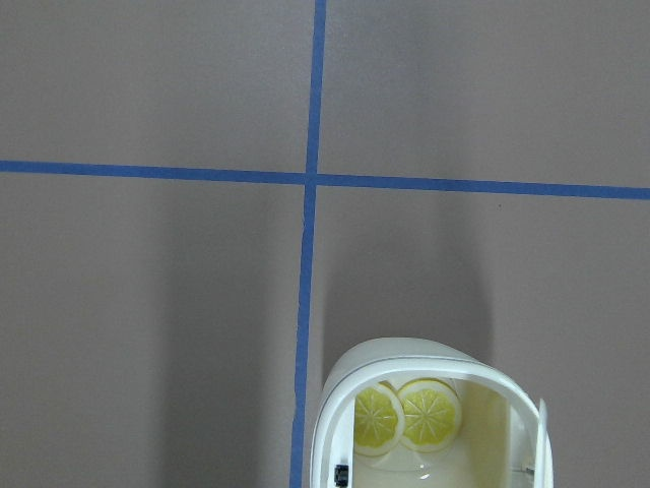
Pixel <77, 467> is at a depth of 0.40 m.
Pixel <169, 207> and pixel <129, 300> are 0.09 m apart.
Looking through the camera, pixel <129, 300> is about 0.41 m away.
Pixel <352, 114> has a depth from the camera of 0.41 m.
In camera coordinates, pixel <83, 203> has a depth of 0.41 m.
